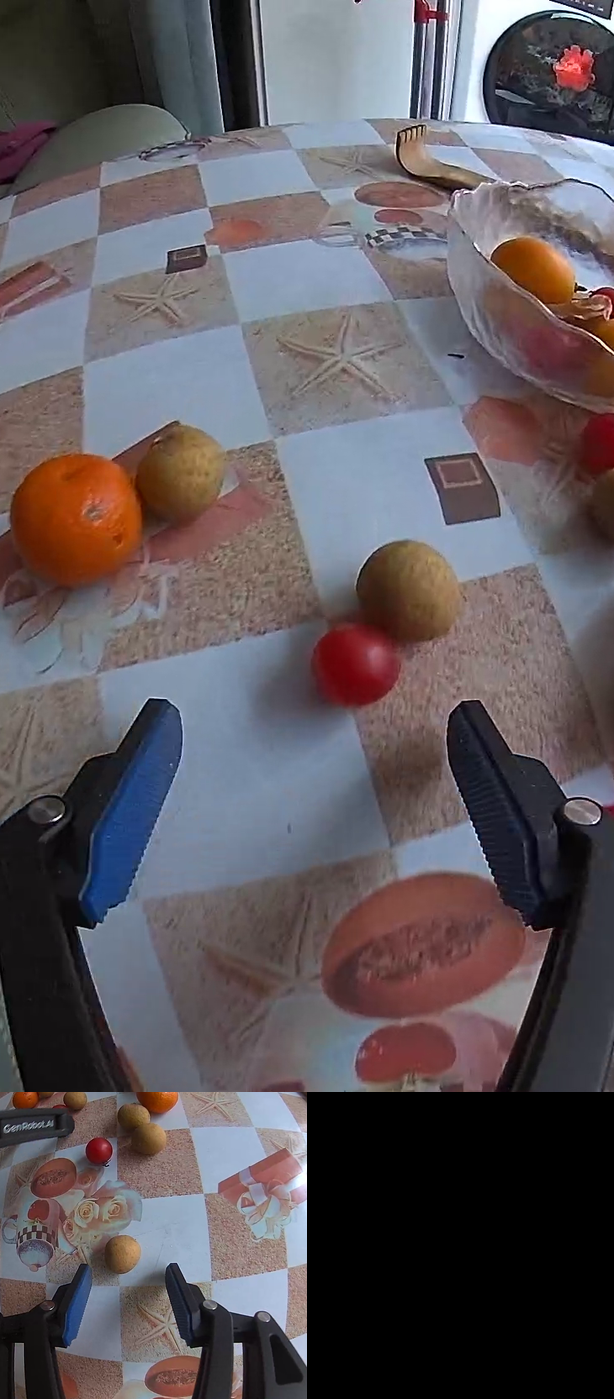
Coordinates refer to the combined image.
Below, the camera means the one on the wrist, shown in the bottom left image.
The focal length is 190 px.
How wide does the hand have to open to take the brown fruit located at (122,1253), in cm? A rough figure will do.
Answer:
2
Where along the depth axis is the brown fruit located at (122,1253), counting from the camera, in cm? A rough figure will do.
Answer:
12
